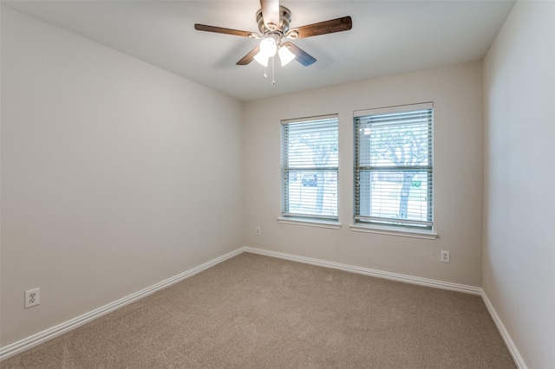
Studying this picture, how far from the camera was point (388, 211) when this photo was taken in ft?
9.85

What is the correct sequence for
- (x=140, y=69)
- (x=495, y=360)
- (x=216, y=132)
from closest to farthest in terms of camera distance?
(x=495, y=360)
(x=140, y=69)
(x=216, y=132)

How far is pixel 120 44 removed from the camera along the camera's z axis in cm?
219

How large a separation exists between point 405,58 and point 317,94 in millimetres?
1139

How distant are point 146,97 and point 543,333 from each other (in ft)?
11.4

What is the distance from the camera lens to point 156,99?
2654 mm

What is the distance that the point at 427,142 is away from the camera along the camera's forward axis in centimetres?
277

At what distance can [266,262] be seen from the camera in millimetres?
3482

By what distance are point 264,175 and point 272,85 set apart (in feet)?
4.26

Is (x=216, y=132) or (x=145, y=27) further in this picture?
(x=216, y=132)

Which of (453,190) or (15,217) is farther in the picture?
(453,190)

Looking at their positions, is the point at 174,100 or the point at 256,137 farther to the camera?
the point at 256,137

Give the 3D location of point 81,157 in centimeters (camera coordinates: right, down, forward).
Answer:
(-164, -23, 206)

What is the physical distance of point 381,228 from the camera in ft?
9.73

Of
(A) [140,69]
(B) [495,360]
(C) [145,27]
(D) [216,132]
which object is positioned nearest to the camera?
(B) [495,360]

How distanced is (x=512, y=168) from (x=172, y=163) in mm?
3077

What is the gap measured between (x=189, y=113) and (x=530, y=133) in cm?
308

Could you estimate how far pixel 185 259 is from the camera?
2990mm

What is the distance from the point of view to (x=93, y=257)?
2.14 m

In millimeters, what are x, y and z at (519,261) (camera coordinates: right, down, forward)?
(1577, 499, 1604)

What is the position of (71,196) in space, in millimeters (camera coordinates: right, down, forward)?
(-1675, 95, 2006)

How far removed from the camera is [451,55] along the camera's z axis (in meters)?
2.36

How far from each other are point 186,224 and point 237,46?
2049mm
